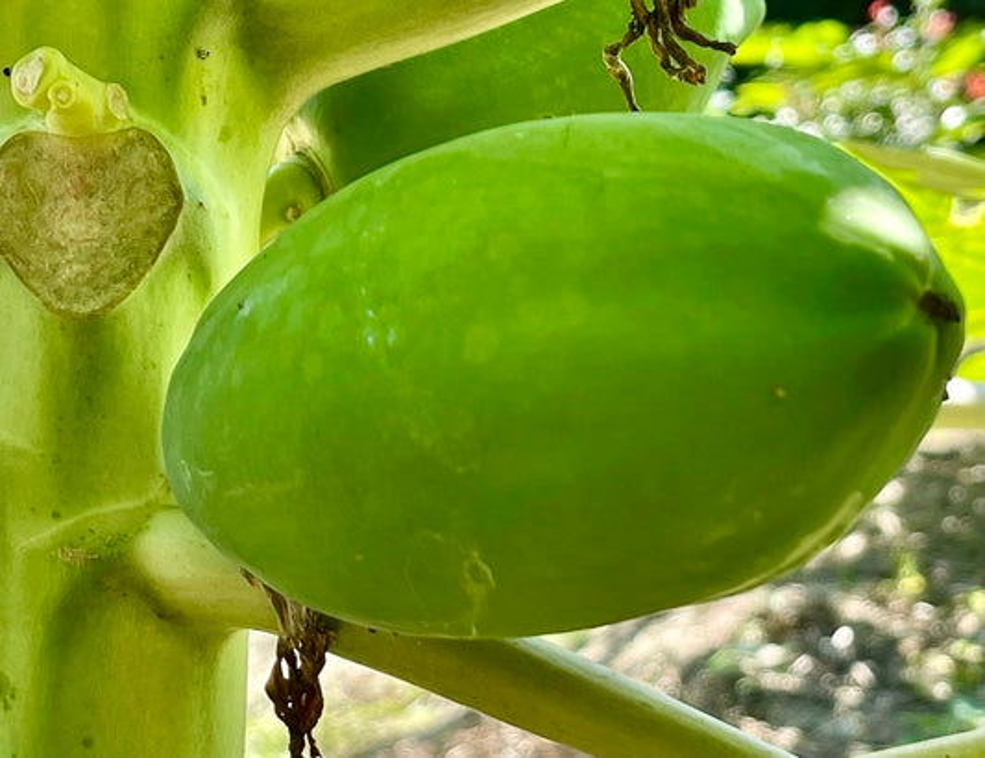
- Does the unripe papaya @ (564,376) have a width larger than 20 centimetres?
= no
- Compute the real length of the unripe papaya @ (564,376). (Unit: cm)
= 18.0
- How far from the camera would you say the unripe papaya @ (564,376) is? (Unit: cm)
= 49.7
